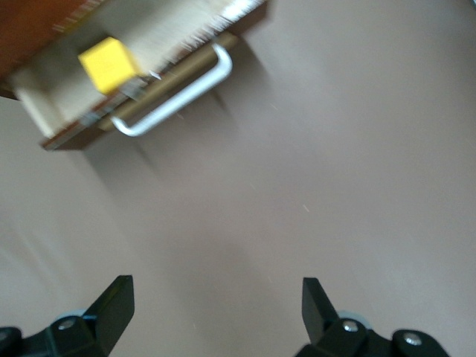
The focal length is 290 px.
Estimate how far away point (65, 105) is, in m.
0.410
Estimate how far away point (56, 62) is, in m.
0.394
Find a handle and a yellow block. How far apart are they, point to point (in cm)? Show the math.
Handle: pixel (217, 74), depth ≈ 36.6 cm
Yellow block: pixel (109, 65), depth ≈ 35.2 cm
Gap across the image ≈ 13.2 cm
Depth gap = 36.6 - 35.2 = 1.4 cm
Distance = √(gap across the image² + depth gap²) = √(13.2² + 1.4²) = 13.3 cm
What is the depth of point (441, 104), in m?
0.488
